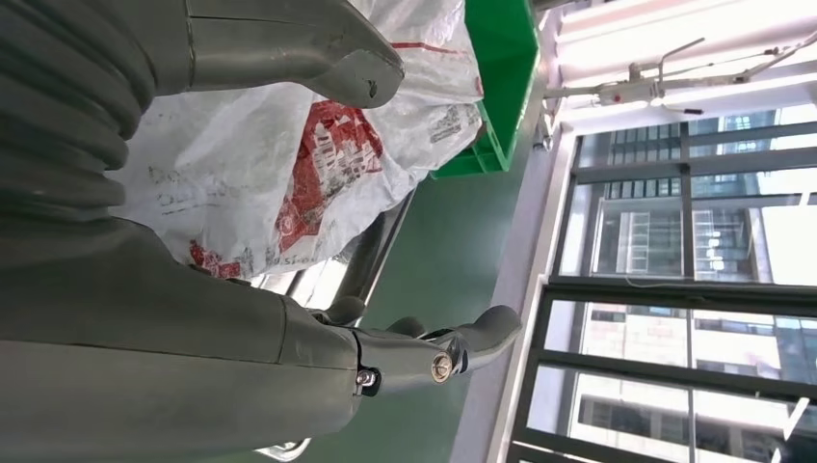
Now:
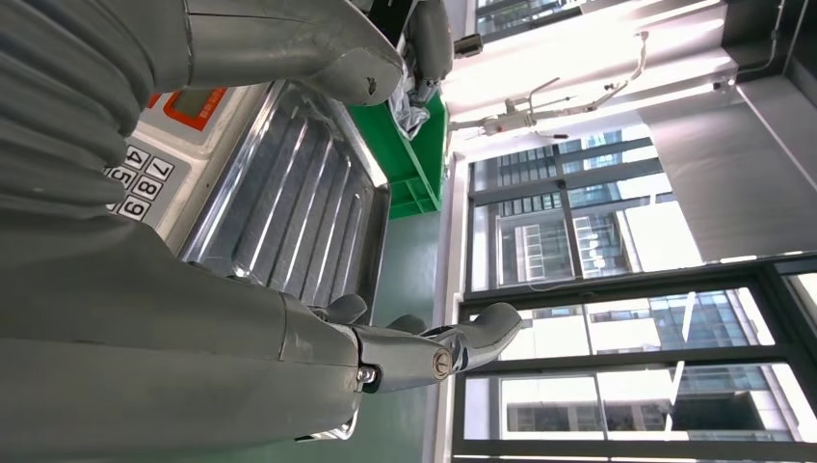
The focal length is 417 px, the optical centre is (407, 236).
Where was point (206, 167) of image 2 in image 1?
hidden
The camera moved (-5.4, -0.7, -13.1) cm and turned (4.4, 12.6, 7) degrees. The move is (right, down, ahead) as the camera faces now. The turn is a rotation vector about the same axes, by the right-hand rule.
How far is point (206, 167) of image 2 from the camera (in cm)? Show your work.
Same point in image 1: hidden, so can't triangulate
Depth by eye ≈ 30.1 cm
